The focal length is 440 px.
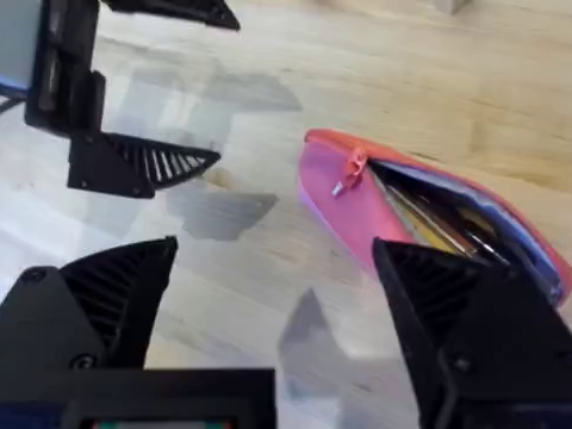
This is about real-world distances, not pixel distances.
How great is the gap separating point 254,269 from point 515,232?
22.6 centimetres

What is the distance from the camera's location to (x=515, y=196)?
380mm

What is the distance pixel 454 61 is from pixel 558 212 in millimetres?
170

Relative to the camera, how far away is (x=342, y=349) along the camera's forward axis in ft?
1.25

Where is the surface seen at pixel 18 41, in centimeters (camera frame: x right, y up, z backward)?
(-16.6, 10.8, -26.2)

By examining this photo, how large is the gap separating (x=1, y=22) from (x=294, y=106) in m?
0.27

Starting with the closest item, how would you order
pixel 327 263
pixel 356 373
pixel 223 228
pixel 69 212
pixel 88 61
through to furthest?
pixel 88 61
pixel 356 373
pixel 327 263
pixel 223 228
pixel 69 212

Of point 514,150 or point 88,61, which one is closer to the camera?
point 88,61

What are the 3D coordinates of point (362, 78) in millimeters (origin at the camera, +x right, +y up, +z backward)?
(79, 140, -448)

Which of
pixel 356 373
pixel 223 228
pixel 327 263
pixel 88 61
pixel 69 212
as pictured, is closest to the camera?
pixel 88 61

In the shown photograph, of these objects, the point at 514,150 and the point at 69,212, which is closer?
the point at 514,150

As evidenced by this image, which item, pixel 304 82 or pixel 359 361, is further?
pixel 304 82

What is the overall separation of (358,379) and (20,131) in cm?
51.1

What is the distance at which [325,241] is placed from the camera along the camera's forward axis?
0.41 m

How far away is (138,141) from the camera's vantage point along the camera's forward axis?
30.7 cm

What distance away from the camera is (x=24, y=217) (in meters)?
0.51

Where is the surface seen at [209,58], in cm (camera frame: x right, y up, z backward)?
(-9.1, 18.3, -50.7)

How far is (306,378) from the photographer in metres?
0.38

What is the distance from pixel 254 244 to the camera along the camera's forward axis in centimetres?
42.9

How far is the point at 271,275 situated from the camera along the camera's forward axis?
41.7 centimetres

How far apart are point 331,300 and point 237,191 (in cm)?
14.7

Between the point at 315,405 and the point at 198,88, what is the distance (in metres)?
0.36

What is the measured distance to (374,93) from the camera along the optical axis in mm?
440
